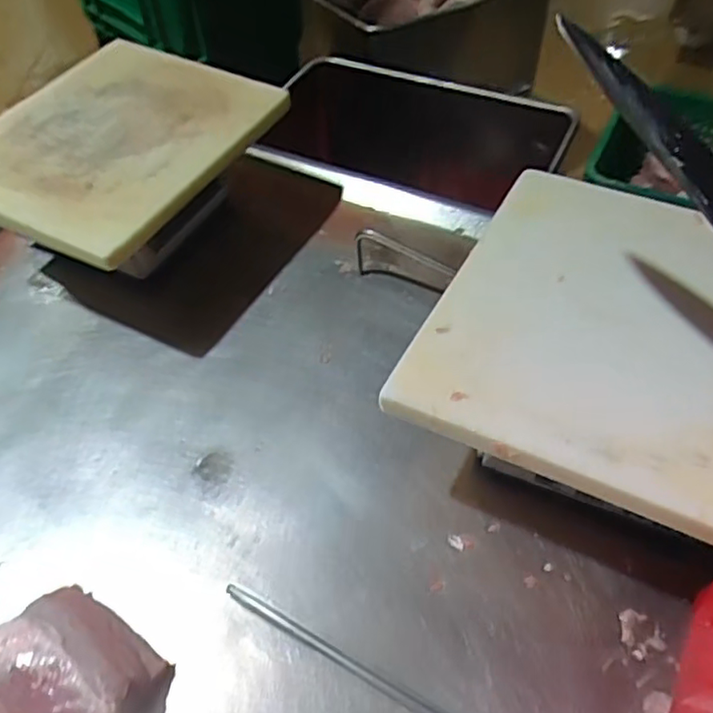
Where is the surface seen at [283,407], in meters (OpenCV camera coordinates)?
(-0.091, 0.066, 0.751)

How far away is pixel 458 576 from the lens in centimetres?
60.0

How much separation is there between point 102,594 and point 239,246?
63.7cm

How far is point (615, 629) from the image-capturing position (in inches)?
22.48

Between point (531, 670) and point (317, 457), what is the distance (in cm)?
31.7

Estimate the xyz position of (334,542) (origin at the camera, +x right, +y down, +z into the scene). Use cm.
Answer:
(-2.4, 19.8, 62.5)

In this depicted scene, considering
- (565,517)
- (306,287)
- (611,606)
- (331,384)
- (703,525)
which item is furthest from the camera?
(306,287)

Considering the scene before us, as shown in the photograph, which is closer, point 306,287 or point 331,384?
point 331,384

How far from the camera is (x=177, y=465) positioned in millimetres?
693

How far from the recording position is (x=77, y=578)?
1.988 feet

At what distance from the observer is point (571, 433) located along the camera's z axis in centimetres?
50.1

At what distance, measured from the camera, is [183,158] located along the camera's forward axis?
79.3 centimetres

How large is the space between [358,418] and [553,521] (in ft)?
0.828

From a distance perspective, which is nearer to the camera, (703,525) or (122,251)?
(703,525)

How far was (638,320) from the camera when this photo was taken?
583mm

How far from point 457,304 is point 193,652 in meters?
0.421

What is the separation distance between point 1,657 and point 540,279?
0.599m

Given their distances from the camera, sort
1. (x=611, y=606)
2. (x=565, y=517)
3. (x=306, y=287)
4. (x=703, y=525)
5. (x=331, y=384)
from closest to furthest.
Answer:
1. (x=703, y=525)
2. (x=611, y=606)
3. (x=565, y=517)
4. (x=331, y=384)
5. (x=306, y=287)

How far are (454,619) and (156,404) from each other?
17.06 inches

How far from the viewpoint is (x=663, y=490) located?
46.7 centimetres

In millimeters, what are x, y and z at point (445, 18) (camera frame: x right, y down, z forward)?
(240, -913, 1812)

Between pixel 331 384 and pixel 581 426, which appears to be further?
pixel 331 384

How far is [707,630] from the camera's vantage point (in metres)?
0.373
